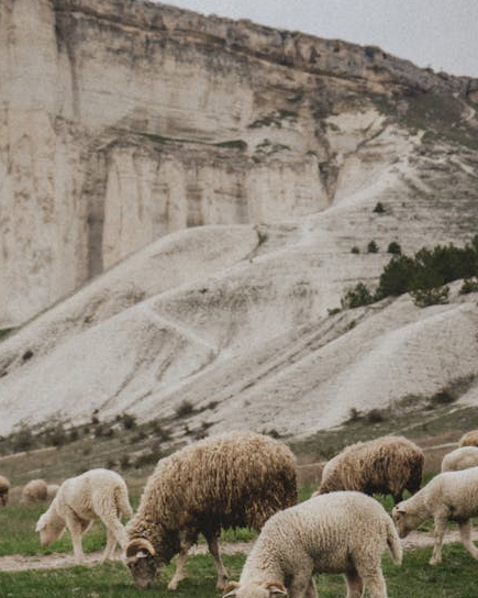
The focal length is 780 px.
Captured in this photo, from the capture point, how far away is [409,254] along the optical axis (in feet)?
246

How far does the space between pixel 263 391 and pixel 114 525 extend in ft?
99.9

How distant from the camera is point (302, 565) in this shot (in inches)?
329

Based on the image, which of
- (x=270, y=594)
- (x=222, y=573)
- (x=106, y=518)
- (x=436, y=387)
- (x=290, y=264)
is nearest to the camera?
(x=270, y=594)

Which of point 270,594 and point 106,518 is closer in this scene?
point 270,594

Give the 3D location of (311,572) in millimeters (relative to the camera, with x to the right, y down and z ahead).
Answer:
(773, 2939, 8410)

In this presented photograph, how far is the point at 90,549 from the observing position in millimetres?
14962

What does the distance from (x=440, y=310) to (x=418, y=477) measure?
3460 centimetres

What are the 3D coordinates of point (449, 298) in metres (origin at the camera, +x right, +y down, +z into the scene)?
(13.33, -0.01, 50.30)

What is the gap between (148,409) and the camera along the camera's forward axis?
2014 inches

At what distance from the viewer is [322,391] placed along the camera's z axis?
4176 centimetres

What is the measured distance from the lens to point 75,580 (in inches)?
434

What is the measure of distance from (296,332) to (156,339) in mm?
12883

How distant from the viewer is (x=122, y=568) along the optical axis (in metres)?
12.3

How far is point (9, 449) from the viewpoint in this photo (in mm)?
49768

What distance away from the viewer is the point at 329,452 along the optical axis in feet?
93.5

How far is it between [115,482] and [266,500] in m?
4.35

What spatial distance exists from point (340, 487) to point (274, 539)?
20.3 ft

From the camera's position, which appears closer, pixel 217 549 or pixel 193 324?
pixel 217 549

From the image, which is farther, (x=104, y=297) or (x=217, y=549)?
(x=104, y=297)

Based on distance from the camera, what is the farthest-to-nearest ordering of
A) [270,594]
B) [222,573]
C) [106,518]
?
[106,518] → [222,573] → [270,594]

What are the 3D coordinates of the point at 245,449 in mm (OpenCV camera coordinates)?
(82, 2031, 10510)

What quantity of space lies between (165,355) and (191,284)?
13488 mm
